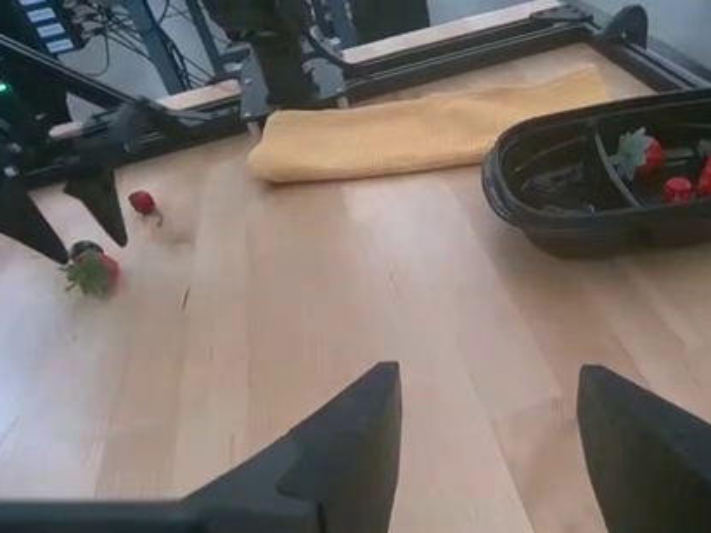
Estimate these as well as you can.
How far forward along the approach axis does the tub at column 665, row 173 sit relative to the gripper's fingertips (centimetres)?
I'd say 36.4 centimeters.
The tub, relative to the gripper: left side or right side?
Right, that's it.
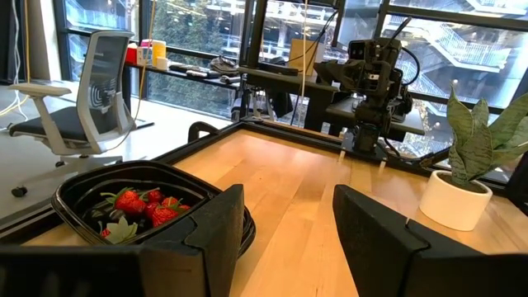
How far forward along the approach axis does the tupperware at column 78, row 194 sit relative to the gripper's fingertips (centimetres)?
I'd say 19.7 centimeters.
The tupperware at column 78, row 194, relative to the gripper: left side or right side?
Left, that's it.
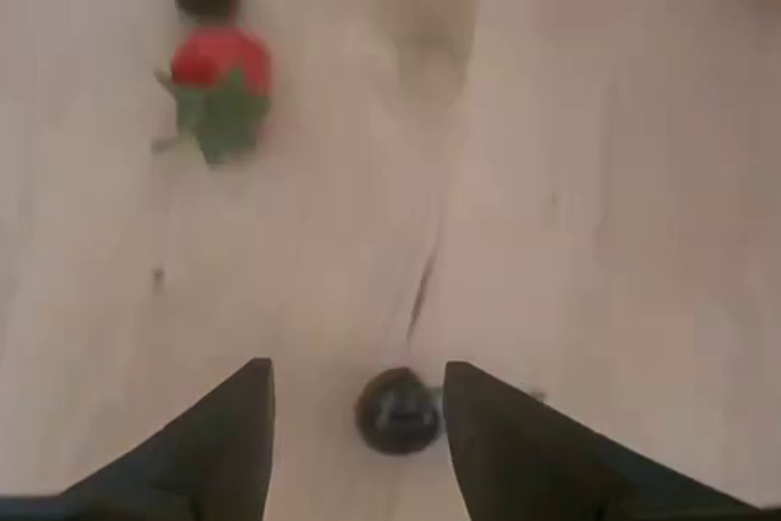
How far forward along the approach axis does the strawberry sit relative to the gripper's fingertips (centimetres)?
I'd say 9.1 centimeters.
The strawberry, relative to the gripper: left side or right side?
Left, that's it.
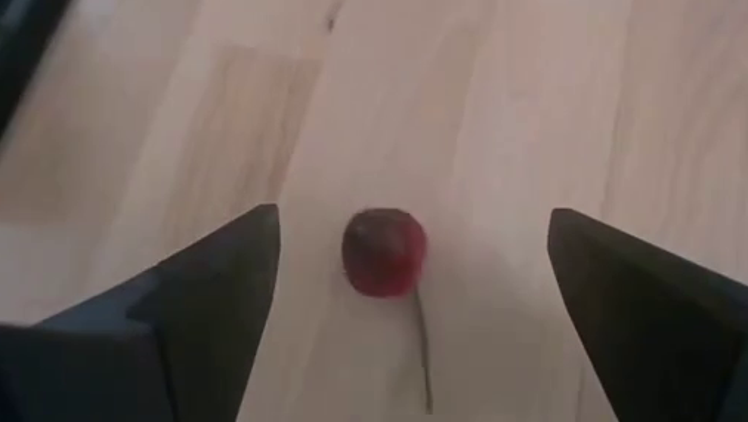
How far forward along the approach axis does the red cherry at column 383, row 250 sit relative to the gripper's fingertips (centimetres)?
I'd say 0.7 centimeters.
